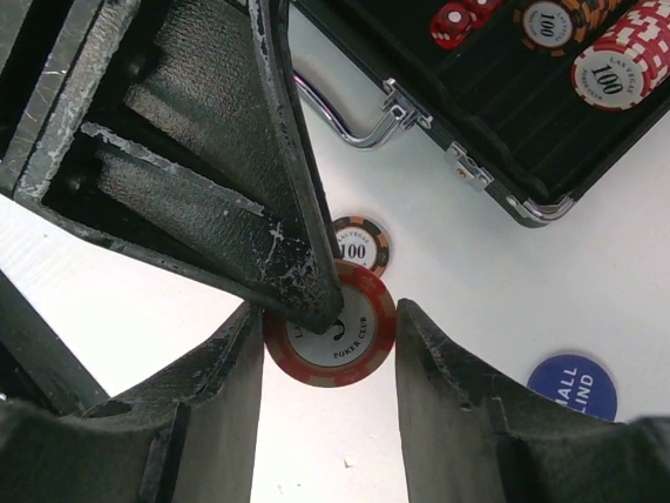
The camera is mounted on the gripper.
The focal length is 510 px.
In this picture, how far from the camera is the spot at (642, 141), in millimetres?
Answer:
293 mm
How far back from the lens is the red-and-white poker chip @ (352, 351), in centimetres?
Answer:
15.0 cm
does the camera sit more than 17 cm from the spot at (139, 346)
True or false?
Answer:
true
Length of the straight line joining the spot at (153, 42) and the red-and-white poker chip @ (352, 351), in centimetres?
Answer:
9.7 cm
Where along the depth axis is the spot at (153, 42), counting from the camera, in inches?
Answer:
4.4 in
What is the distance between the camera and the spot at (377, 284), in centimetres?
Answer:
14.7 cm
